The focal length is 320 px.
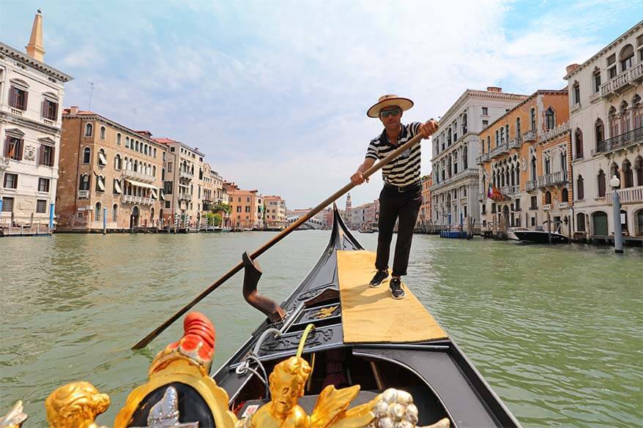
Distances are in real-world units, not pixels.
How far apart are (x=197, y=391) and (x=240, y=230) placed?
127 ft

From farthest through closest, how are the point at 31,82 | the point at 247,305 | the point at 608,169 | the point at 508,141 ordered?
the point at 508,141, the point at 31,82, the point at 608,169, the point at 247,305

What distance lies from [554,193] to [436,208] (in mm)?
16020

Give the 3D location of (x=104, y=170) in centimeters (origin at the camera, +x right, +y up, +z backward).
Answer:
(-1300, 263, -1939)

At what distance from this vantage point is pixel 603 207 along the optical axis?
11016 millimetres

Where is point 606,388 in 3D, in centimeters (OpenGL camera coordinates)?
(137, -84, -155)

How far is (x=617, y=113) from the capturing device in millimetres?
10758

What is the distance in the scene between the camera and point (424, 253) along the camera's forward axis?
367 inches

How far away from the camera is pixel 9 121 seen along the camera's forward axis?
42.9 feet

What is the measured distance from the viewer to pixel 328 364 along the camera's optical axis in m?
1.36

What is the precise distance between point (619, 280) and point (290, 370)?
5.64 meters

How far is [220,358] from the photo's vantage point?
200cm

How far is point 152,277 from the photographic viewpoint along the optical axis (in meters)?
4.73

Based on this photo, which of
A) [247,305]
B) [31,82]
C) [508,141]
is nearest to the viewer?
[247,305]

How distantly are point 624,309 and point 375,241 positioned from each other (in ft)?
50.4

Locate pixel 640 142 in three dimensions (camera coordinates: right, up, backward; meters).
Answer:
(9.49, 2.14, -9.64)

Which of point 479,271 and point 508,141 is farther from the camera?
point 508,141

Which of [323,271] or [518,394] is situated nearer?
[518,394]

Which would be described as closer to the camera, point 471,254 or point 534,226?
point 471,254

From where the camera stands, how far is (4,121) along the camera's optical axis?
1288 centimetres

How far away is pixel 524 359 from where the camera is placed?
1887 mm

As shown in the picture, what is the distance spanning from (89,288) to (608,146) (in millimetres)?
14577

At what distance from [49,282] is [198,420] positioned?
4737 mm
